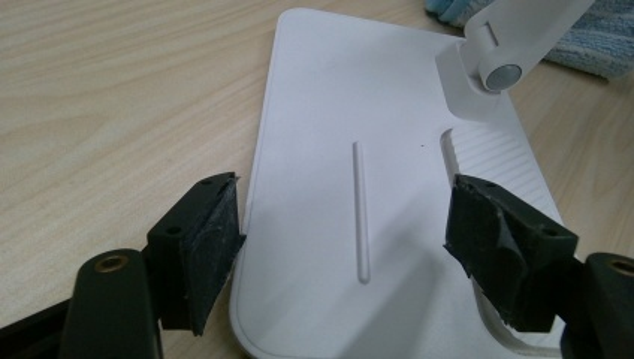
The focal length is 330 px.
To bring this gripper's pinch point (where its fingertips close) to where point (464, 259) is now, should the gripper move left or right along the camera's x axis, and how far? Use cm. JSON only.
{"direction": "right", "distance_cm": 3.2}

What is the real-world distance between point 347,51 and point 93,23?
4.98 inches

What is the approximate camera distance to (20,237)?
3.96 inches

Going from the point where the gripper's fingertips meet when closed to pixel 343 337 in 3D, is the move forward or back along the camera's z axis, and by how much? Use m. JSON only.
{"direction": "back", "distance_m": 0.026}

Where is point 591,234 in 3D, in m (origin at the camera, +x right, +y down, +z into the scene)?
(0.131, 0.026, 0.153)

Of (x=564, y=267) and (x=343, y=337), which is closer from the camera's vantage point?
(x=564, y=267)

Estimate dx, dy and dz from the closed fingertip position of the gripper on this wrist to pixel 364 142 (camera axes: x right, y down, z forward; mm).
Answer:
(10, -23, 24)

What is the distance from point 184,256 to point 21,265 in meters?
0.07

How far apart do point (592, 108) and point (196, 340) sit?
10.47 inches

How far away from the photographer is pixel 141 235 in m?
0.11

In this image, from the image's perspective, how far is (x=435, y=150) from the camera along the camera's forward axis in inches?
5.79

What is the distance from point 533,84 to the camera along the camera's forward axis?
213 mm

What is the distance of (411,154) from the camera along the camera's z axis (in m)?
0.14

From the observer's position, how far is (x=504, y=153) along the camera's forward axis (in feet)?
0.50

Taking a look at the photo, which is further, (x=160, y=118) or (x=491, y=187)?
(x=160, y=118)

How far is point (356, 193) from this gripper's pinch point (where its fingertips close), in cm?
0.6

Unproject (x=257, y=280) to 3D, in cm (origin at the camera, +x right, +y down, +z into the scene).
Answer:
(-1.6, 2.8, 9.0)

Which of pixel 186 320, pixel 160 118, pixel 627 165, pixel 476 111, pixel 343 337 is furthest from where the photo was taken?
pixel 627 165

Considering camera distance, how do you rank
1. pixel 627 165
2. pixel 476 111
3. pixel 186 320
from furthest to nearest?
pixel 627 165 → pixel 476 111 → pixel 186 320

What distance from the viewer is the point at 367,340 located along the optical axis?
0.09 metres

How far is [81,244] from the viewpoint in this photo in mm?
103

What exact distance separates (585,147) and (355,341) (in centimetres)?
19.0

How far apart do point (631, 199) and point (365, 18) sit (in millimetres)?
184

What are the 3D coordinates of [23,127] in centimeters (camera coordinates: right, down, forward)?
(-10.9, -1.9, 11.9)

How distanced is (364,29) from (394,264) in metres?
0.14

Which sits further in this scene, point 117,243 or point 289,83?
point 289,83

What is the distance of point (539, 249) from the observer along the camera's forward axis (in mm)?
66
